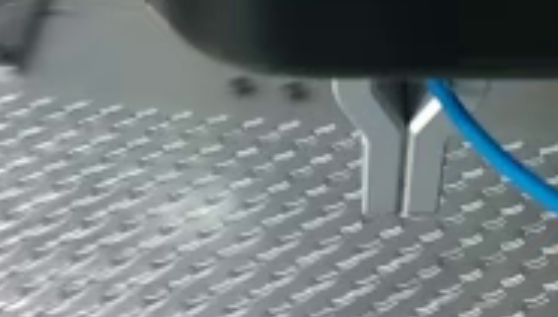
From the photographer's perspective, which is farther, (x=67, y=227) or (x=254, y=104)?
(x=254, y=104)

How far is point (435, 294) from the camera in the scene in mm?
437

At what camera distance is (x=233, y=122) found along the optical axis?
502 mm

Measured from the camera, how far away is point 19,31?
1.793 feet

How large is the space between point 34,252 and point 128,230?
0.046m

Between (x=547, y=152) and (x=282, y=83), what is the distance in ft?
0.493

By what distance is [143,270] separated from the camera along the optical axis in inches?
17.99

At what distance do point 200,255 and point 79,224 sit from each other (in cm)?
6.6

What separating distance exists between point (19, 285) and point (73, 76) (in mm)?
129

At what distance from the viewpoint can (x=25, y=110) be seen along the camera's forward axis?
1.701 ft

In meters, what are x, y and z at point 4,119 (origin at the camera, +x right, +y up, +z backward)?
(-0.151, 0.022, -0.516)

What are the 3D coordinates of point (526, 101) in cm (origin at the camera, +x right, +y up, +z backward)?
(13.5, 3.1, -49.4)

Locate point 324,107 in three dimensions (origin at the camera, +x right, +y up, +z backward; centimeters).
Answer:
(2.5, 2.8, -50.3)

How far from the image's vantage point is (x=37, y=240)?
0.472 m

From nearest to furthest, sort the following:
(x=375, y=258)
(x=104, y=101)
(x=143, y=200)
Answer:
(x=375, y=258) < (x=143, y=200) < (x=104, y=101)

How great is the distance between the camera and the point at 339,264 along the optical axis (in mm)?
450

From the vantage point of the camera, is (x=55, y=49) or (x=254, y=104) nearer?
(x=254, y=104)

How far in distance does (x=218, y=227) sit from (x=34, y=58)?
16.1 centimetres

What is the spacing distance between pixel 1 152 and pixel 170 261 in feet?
0.388

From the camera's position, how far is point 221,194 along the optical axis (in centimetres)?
47.7

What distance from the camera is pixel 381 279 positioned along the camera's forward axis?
443 millimetres

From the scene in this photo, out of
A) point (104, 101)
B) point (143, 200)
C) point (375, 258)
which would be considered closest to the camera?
point (375, 258)
